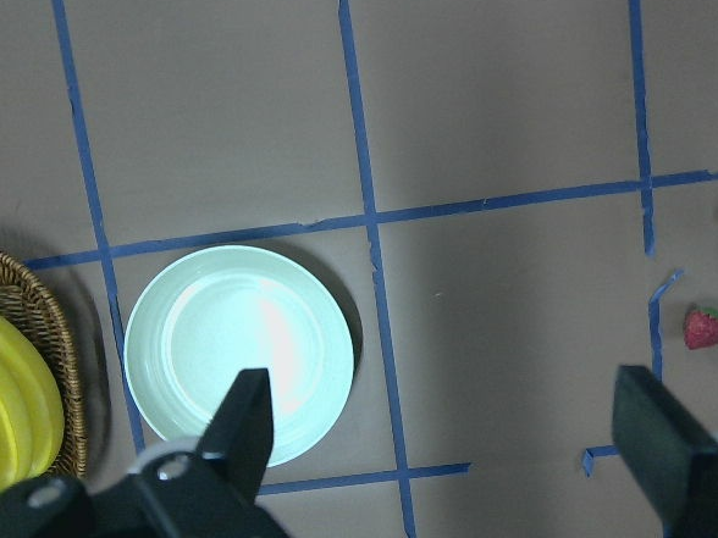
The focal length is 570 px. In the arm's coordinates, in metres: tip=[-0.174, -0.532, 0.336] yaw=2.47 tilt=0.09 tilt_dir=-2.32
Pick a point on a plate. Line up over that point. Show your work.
Plate: at (232, 309)
Spot straight below the gripper: (420, 242)
Error right in the picture ≈ -0.167 m
Error up in the picture ≈ -0.056 m
Picture right, in the arm's axes = (cos(yaw), sin(yaw)) = (cos(2.47), sin(2.47)) = (-0.783, 0.622)
Picture up, in the arm's axes = (-sin(yaw), cos(yaw)) = (-0.622, -0.783)
Move = error right * picture right + error up * picture up = -0.167 * (-0.783, 0.622) + (-0.056) * (-0.622, -0.783) = (0.166, -0.060) m
Goal = tip + move = (-0.174, -0.532) + (0.166, -0.060) = (-0.008, -0.592) m
Length of the move = sqrt(0.166^2 + (-0.060)^2) = 0.177 m
Lined up to begin with (within 0.02 m)? 0.177 >= 0.02, so no
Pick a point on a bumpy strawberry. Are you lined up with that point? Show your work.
Bumpy strawberry: at (703, 325)
Spot straight below the gripper: (420, 242)
Error right in the picture ≈ 0.237 m
Error up in the picture ≈ -0.071 m
Picture right, in the arm's axes = (cos(yaw), sin(yaw)) = (cos(2.47), sin(2.47)) = (-0.783, 0.622)
Picture up, in the arm's axes = (-sin(yaw), cos(yaw)) = (-0.622, -0.783)
Move = error right * picture right + error up * picture up = 0.237 * (-0.783, 0.622) + (-0.071) * (-0.622, -0.783) = (-0.141, 0.203) m
Goal = tip + move = (-0.174, -0.532) + (-0.141, 0.203) = (-0.315, -0.329) m
Length of the move = sqrt((-0.141)^2 + 0.203^2) = 0.247 m
Lined up (within 0.02 m)? 0.247 >= 0.02, so no
